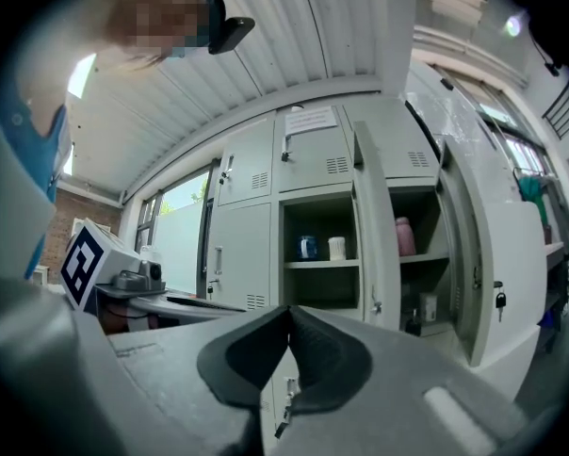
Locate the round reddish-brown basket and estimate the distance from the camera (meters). Can't see any round reddish-brown basket
At which pixel can you see the white paper sheet, and how far away, in meters? (x=309, y=120), 0.537m
Is it the case that the point at (x=249, y=192) lies farther from the camera than the pink bottle? Yep
